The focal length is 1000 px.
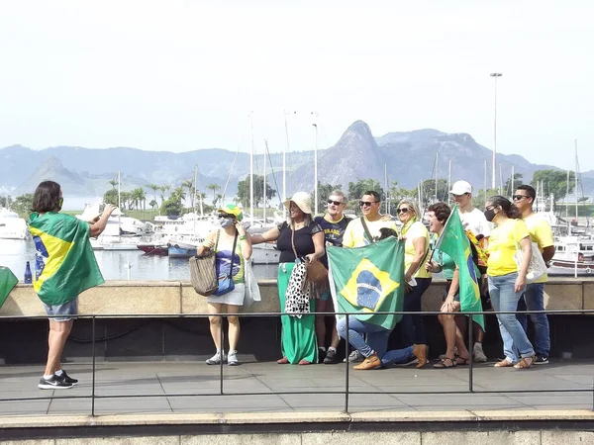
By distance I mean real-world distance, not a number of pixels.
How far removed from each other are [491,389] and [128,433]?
11.1 ft

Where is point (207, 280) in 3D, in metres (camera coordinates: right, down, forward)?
(-0.94, 0.61, 10.51)

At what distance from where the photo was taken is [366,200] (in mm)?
10672

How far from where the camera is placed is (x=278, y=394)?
8.48 m

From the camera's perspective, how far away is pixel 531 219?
10648 mm

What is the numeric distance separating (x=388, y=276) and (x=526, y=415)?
2.61m

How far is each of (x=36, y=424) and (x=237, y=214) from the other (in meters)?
4.01

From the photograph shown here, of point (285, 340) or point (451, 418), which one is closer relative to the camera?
point (451, 418)

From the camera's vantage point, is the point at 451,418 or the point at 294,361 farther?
the point at 294,361

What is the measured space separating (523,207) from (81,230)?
4.69 meters

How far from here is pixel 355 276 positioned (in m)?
10.1

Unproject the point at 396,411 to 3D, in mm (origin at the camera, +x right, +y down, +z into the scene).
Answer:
(777, 1481, 7785)

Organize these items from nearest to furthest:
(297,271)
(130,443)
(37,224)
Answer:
(130,443)
(37,224)
(297,271)

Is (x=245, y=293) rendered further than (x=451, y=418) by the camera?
Yes

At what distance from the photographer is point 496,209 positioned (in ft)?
33.8

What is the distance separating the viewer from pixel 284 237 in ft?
35.3

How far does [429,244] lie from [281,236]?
1.58 m

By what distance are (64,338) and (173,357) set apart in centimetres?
238

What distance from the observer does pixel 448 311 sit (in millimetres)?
10484

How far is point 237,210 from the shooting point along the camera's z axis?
10.9 m

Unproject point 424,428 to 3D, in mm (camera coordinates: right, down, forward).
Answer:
(977, 1585, 7648)

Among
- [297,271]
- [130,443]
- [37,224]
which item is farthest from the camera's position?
[297,271]

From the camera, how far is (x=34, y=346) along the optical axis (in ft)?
35.7
